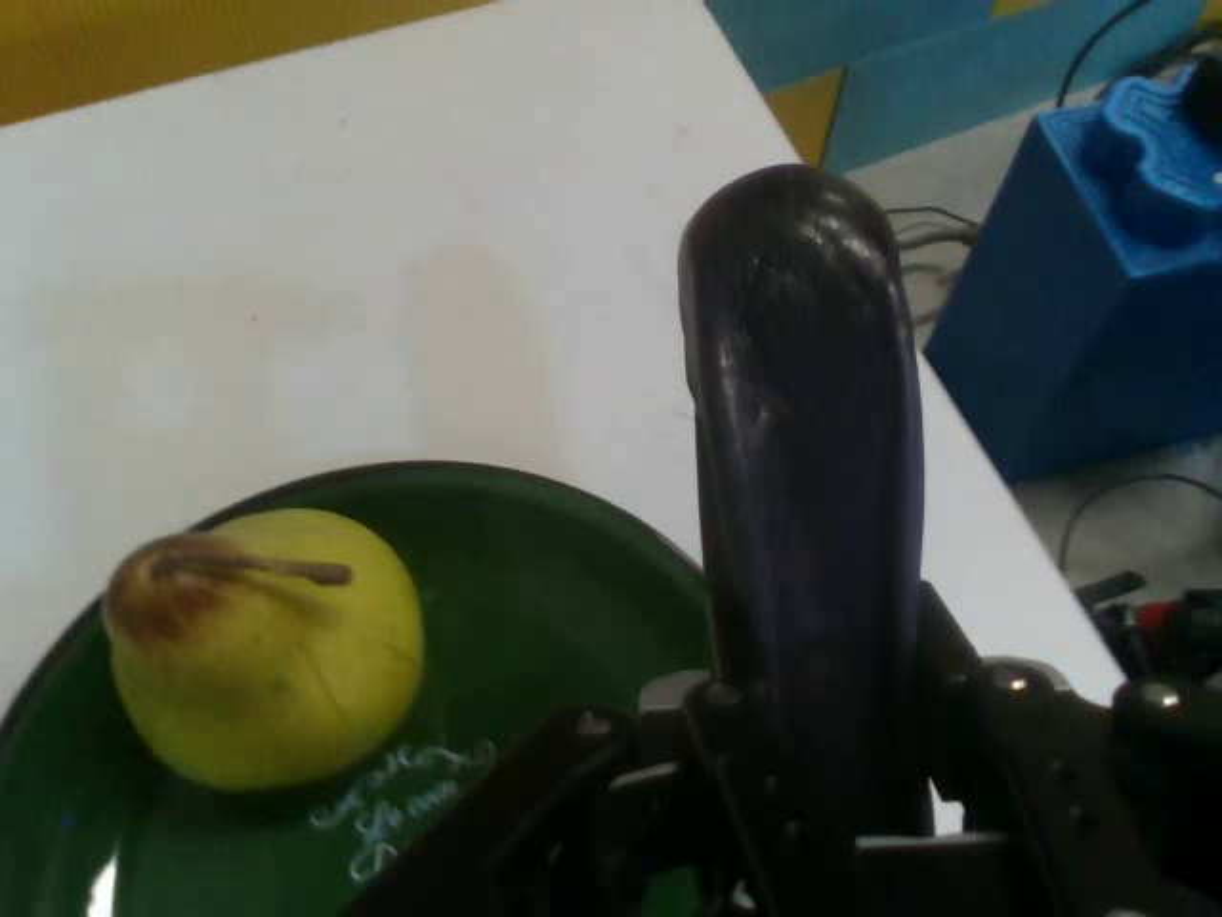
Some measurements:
A grasp on the pear near x=270, y=640 requires a jaw opening of about 0.078 m.
Along the camera's viewing axis, the pear near x=270, y=640 is 0.278 m out.
